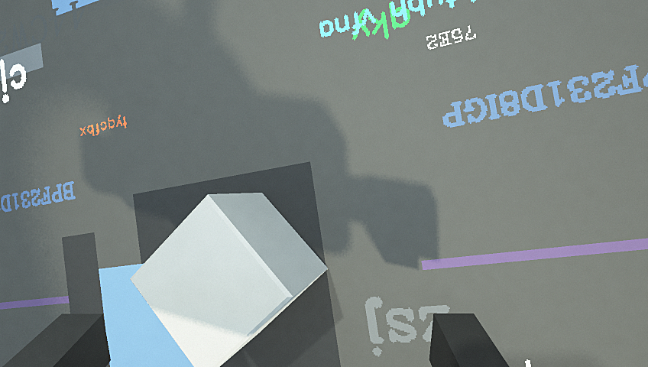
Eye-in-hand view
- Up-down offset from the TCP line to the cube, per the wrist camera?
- up 1.2 centimetres
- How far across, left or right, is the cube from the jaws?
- left 1.7 centimetres
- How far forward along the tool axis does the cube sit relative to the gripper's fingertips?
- roughly 1.5 centimetres
